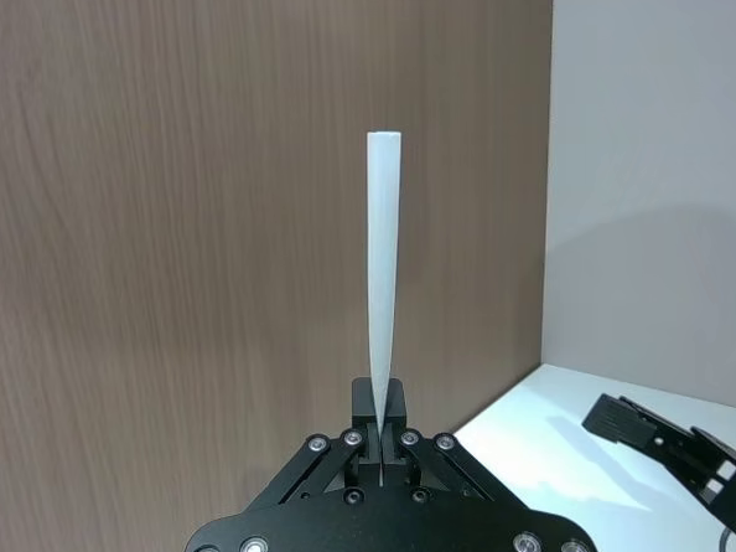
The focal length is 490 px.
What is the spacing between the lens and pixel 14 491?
23.6cm

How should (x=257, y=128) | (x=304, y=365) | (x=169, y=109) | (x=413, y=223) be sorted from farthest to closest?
(x=413, y=223), (x=304, y=365), (x=257, y=128), (x=169, y=109)

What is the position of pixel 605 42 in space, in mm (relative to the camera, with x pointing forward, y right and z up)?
(594, 285, 280)

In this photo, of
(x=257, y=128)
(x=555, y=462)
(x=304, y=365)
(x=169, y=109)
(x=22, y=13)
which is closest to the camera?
(x=22, y=13)

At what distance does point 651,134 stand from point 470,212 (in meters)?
0.266

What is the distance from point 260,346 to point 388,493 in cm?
23.9

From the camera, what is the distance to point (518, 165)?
58.9 cm

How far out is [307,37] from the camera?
0.323 metres

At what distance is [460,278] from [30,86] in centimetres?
40.1

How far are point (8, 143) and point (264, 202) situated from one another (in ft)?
0.456

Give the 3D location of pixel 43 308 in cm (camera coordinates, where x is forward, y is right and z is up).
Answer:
(23.1, -15.7, -1.6)

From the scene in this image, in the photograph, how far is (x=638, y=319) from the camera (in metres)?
0.652

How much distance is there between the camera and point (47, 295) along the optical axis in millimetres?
231

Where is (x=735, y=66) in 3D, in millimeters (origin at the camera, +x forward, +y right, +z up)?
(530, 393, 224)

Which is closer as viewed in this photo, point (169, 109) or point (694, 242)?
point (169, 109)

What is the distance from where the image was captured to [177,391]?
29.1 centimetres

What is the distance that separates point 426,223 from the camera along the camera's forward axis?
45.6 cm

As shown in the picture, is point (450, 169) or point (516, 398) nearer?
point (450, 169)

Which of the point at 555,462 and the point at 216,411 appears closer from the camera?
the point at 216,411

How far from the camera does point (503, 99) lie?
531 mm

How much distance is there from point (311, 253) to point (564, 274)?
1.544 feet

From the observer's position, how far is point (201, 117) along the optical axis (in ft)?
0.905

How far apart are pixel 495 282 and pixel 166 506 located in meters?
0.422
